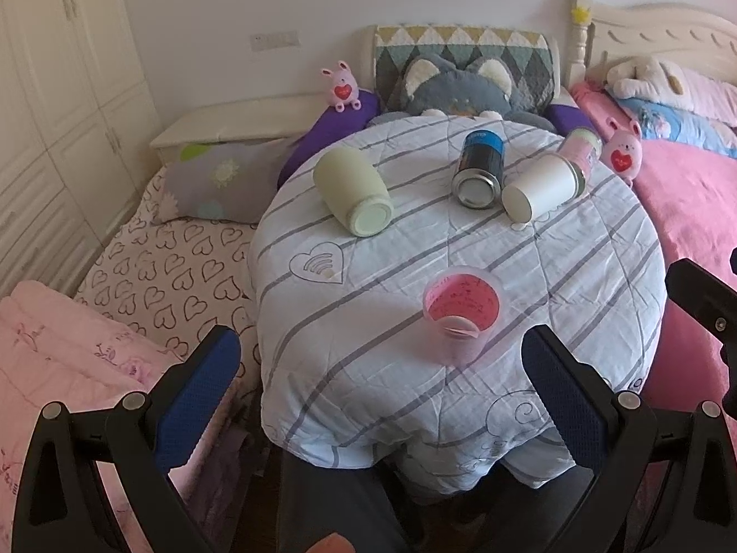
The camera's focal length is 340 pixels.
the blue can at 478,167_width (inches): 2.3
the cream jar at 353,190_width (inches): 2.9
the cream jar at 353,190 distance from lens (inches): 15.2
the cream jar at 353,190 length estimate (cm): 12.4
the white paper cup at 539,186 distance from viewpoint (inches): 14.9
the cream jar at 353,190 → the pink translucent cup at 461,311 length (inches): 7.5
